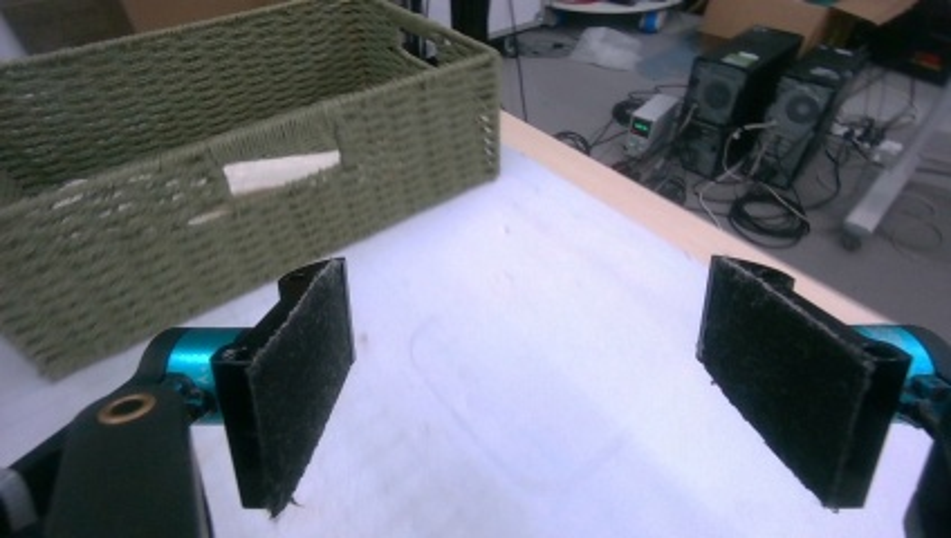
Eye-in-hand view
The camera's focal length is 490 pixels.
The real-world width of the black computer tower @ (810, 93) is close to eighteen centimetres.
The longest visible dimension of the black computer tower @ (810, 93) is forty-five centimetres.
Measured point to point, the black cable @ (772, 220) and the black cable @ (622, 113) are seventy-seven centimetres apart.
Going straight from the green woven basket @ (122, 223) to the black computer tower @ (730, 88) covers one hundred fifty-five centimetres.
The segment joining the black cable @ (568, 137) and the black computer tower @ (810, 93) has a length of seventy-seven centimetres.
